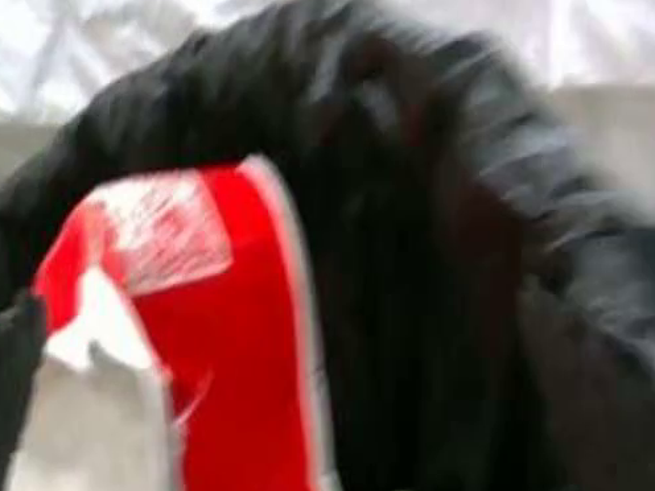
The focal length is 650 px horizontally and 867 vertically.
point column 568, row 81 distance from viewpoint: 29.6cm
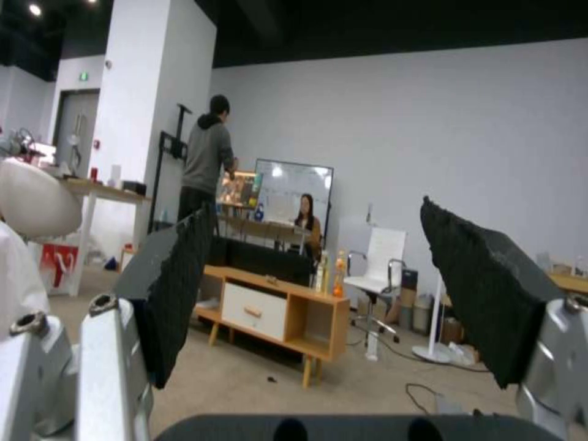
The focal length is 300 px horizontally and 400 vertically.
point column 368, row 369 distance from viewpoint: 207.9cm
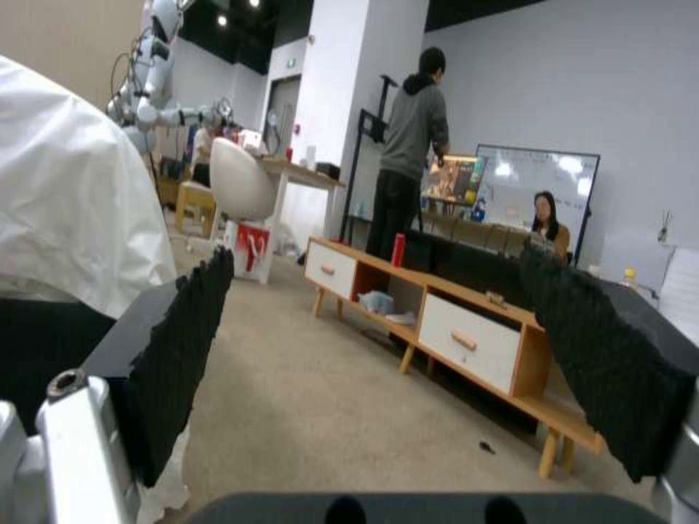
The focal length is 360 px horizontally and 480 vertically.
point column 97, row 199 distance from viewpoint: 44.2cm
